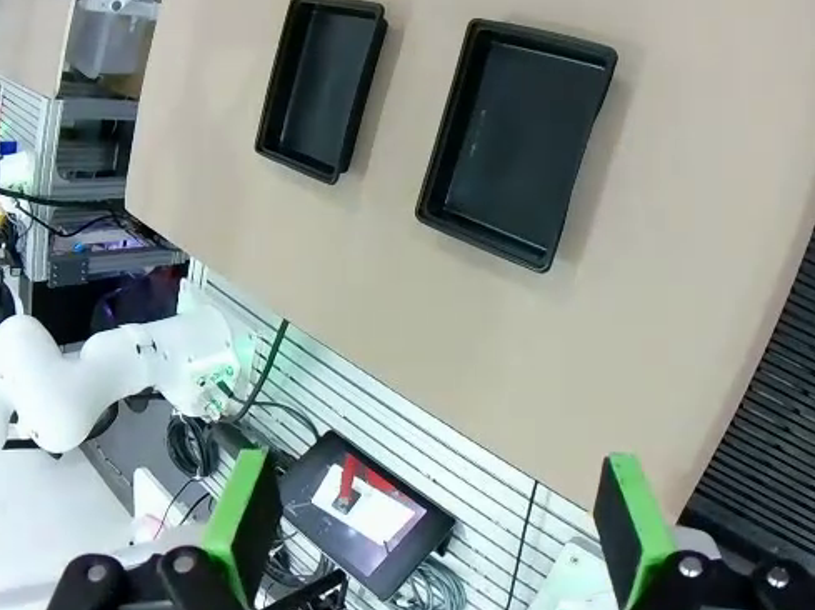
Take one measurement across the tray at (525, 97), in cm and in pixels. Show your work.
Actual size ≈ 19.0 cm
Opposite edges: (478, 245), (546, 32)
Apparent size = √((546 − 478)² + (245 − 32)²) = 224 px
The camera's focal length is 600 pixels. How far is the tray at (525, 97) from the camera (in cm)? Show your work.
Depth = focal length × actual size ÷ apparent size = 600 × 19.0 ÷ 224 = 50.9 cm
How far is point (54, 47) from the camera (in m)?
1.397
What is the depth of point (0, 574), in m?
2.206
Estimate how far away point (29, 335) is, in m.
0.746
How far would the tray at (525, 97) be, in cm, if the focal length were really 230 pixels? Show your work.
Depth = focal length × actual size ÷ apparent size = 230 × 19.0 ÷ 224 = 19.5 cm
